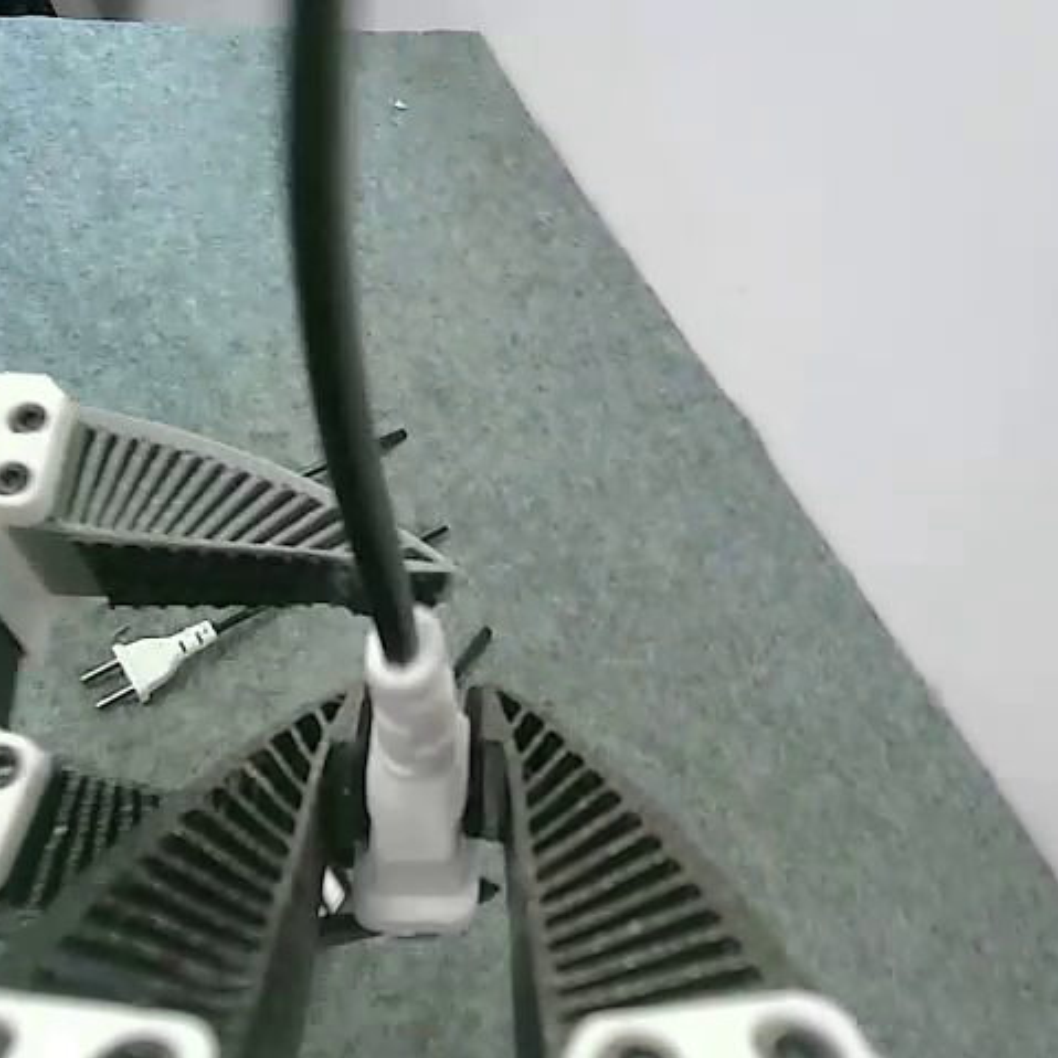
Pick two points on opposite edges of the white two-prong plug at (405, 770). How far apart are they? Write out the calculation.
Actual size ≈ 1.3 cm
Edges: (367, 770), (469, 770)
Size in the image = 469 - 367 = 102 px
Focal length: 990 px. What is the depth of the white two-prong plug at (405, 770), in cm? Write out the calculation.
Distance = focal length × actual size / size in the image = 990 × 1.3 / 102 = 12.6 cm
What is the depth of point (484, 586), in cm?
48.3
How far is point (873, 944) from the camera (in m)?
0.450
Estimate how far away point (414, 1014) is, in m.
0.368
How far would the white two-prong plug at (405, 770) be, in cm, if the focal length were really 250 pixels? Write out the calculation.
Distance = focal length × actual size / size in the image = 250 × 1.3 / 102 = 3.2 cm
